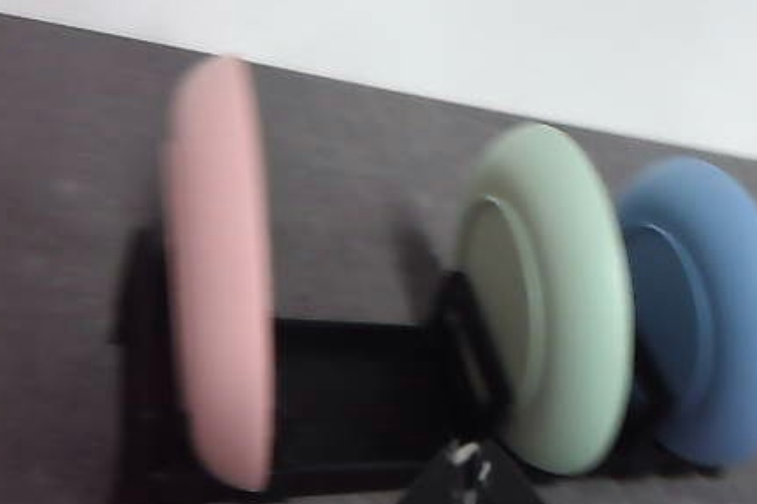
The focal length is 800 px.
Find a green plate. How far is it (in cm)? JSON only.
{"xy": [540, 250], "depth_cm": 38.4}
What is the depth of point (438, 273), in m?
0.615
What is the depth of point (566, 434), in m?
0.404
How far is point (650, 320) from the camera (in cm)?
49.9
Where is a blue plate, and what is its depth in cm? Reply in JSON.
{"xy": [712, 281], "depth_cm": 43.0}
